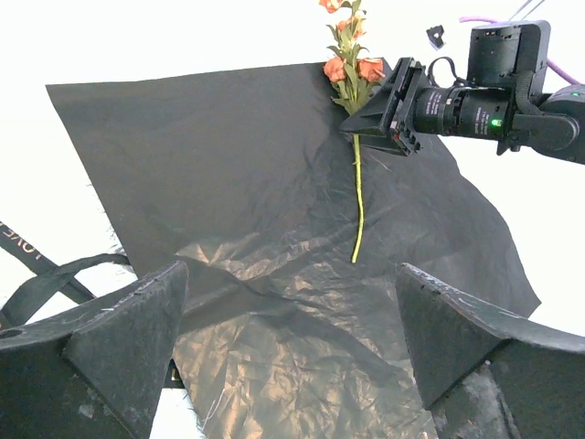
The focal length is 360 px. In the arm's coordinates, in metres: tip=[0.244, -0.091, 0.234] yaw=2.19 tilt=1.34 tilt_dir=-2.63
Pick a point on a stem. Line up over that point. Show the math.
Stem: at (358, 191)
Where the gripper would land: (191, 335)
Offset right in the picture ≈ 0.206 m
Offset up in the picture ≈ 0.212 m
Picture right, in the arm's axes = (cos(yaw), sin(yaw)) = (cos(2.19), sin(2.19)) = (-0.580, 0.814)
Picture up, in the arm's axes = (-sin(yaw), cos(yaw)) = (-0.814, -0.580)
Move = offset right * picture right + offset up * picture up = 0.206 * (-0.580, 0.814) + 0.212 * (-0.814, -0.580) = (-0.292, 0.045) m
New position = tip + move = (0.244, -0.091) + (-0.292, 0.045) = (-0.048, -0.046) m
Length of the move = sqrt((-0.292)^2 + 0.045^2) = 0.295 m
Lined up before moving (within 0.02 m)? 0.295 >= 0.02, so no
